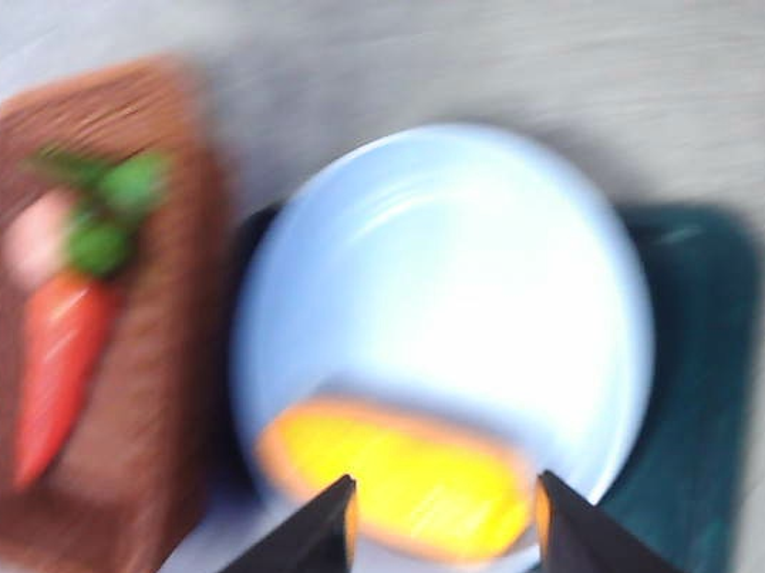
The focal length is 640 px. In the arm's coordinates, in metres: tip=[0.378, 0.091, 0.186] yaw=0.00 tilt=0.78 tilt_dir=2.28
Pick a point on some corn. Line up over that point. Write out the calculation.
Corn: pixel (407, 491)
Where the gripper would land: (653, 482)
Gap right in the picture ≈ -0.082 m
Gap up in the picture ≈ -0.004 m
Picture right, in the arm's axes = (cos(yaw), sin(yaw)) = (cos(0.00), sin(0.00)) = (1.000, 0.000)
Picture up, in the arm's axes = (-sin(yaw), cos(yaw)) = (0.000, 1.000)
Move = gap right × picture right + gap up × picture up = -0.082 × (1.000, 0.000) + (-0.004) × (0.000, 1.000) = (-0.082, -0.004) m
New position = tip + move = (0.378, 0.091) + (-0.082, -0.004) = (0.296, 0.087) m
Distance to move = √((-0.082)² + (-0.004)²) = 0.082 m
Already lined up (within 0.02 m)? 0.082 ≥ 0.02, so no
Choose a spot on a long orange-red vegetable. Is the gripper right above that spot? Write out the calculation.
Long orange-red vegetable: pixel (57, 368)
Where the gripper would land: (653, 482)
Gap right in the picture ≈ -0.326 m
Gap up in the picture ≈ 0.059 m
Picture right, in the arm's axes = (cos(yaw), sin(yaw)) = (cos(0.00), sin(0.00)) = (1.000, 0.000)
Picture up, in the arm's axes = (-sin(yaw), cos(yaw)) = (0.000, 1.000)
Move = gap right × picture right + gap up × picture up = -0.326 × (1.000, 0.000) + 0.059 × (0.000, 1.000) = (-0.326, 0.059) m
New position = tip + move = (0.378, 0.091) + (-0.326, 0.059) = (0.052, 0.150) m
Distance to move = √((-0.326)² + 0.059²) = 0.331 m
Lined up (within 0.02 m)? 0.331 ≥ 0.02, so no
